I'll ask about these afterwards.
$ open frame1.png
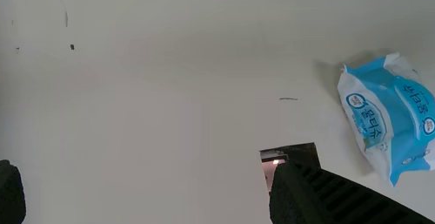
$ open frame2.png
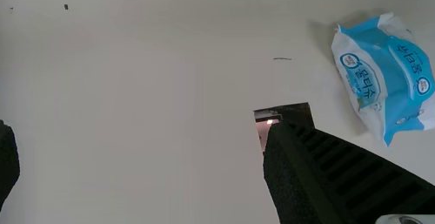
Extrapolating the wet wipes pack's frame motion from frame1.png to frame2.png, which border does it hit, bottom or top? Top
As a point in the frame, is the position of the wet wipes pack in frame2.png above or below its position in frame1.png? Above
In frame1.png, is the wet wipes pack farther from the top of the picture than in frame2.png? Yes
